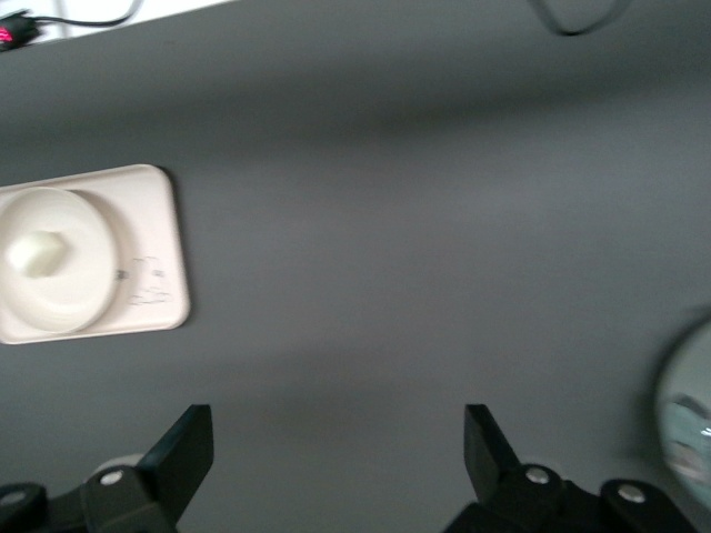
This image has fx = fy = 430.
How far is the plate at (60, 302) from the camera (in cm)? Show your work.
True size ≈ 20.2 cm
Edges: (58, 189), (58, 332)
Apparent size = 332 − 189 = 143 px
Distance from the camera = focal length × true size / apparent size = 430 × 20.2 / 143 = 60.7 cm
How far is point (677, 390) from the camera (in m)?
0.462
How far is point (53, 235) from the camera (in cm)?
58.9
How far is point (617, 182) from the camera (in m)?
0.495
